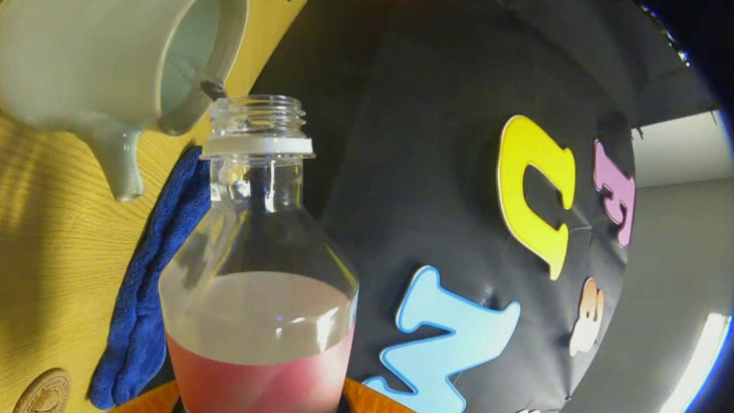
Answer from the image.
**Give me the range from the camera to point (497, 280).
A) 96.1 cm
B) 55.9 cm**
B

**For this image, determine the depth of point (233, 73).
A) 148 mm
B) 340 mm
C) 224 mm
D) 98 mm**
B

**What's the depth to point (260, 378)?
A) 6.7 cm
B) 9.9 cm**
A

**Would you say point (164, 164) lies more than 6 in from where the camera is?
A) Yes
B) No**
A

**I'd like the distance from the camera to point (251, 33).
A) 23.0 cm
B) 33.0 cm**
B

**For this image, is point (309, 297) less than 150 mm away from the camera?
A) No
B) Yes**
B

